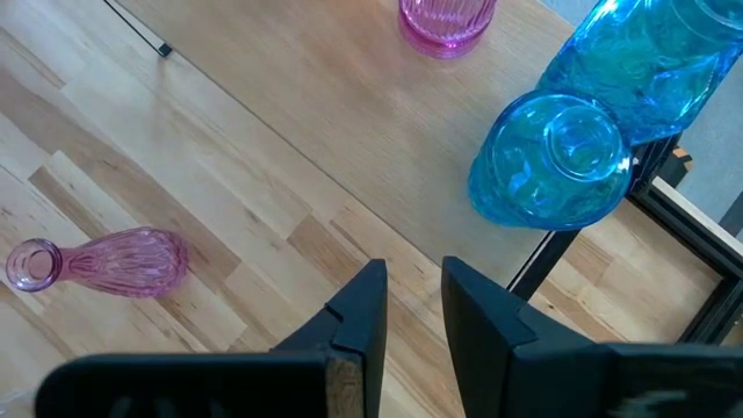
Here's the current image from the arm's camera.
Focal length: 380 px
Suppose you list the objects from nearest to farthest relative to the camera. Is the small blue vase located at [550, 173] listed later than the ribbed pink vase located at [442, 23]?
no
If each half of the frame held a separate inventory, which half's inventory, right or left, would be missing the small blue vase located at [550, 173]?
left
Towing the ribbed pink vase located at [442, 23] and the small blue vase located at [550, 173] away from the lens together, is the small blue vase located at [550, 173] the trailing one?
yes
Which is safer from a crop that removes the top part of the photo, the ribbed pink vase located at [442, 23] or the small blue vase located at [550, 173]?
the small blue vase
If the image were displayed upside down on a monitor, which of the ribbed pink vase located at [442, 23] or the small blue vase located at [550, 173] would a viewer see further up the screen?
the small blue vase
